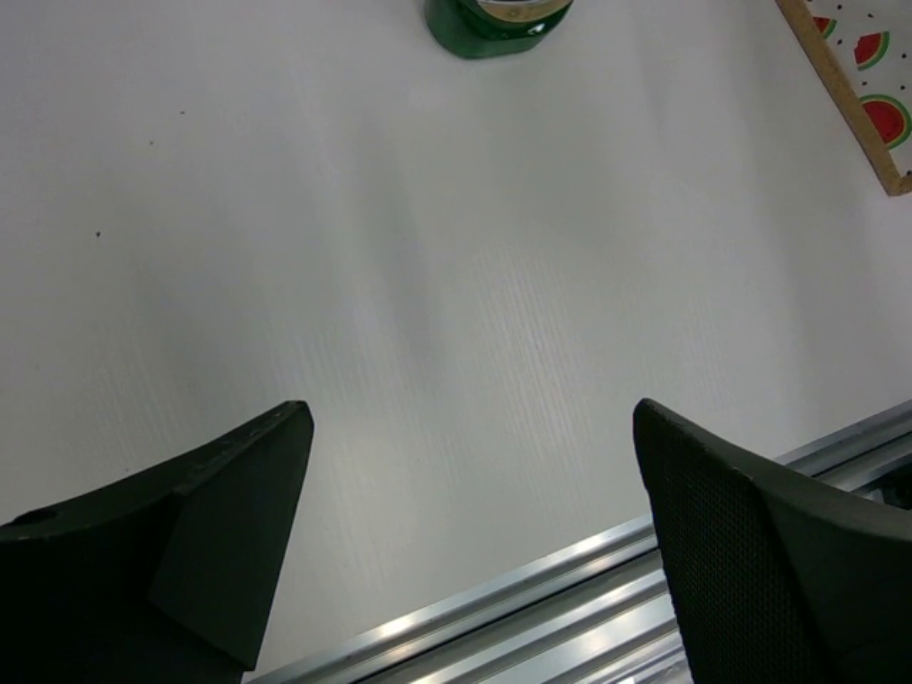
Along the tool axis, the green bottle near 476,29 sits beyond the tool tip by 25.1 centimetres.
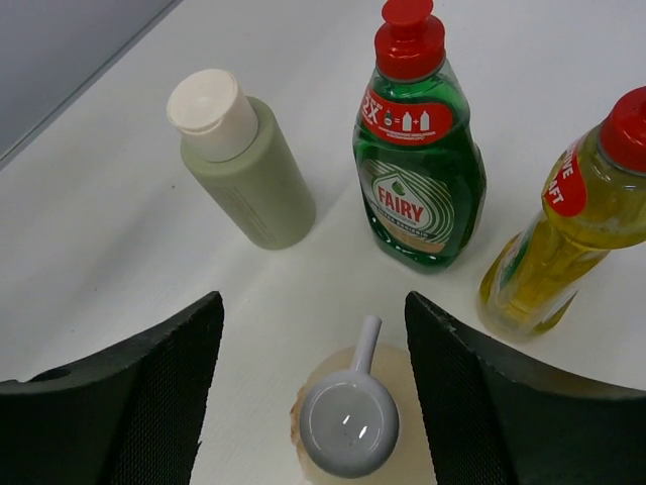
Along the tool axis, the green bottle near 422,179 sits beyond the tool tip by 8.7 centimetres.
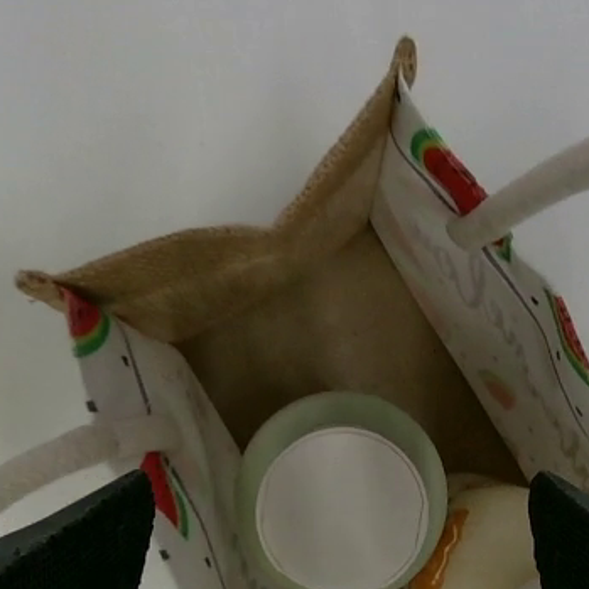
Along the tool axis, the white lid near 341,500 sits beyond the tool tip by 1.4 centimetres.
